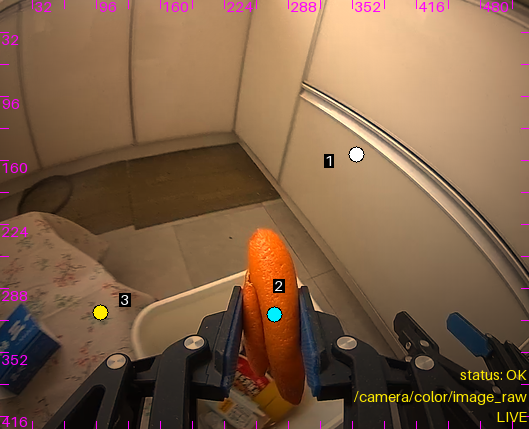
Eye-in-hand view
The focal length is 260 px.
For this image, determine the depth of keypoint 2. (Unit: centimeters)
10 centimeters.
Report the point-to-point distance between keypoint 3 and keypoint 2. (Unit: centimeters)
27 centimeters.
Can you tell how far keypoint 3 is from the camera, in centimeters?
25 centimeters.
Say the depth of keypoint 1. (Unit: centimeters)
48 centimeters.
